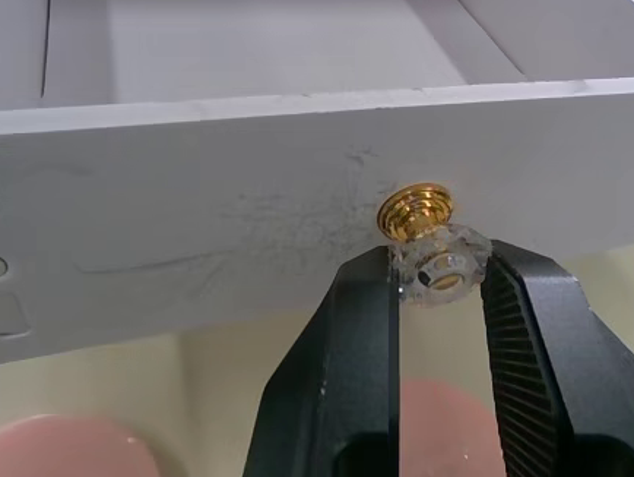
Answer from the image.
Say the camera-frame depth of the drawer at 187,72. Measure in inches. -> Estimated at 5.7 inches.
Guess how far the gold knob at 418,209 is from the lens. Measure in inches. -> Estimated at 3.8 inches.
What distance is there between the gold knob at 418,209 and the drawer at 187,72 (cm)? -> About 8.2 centimetres, straight-line.
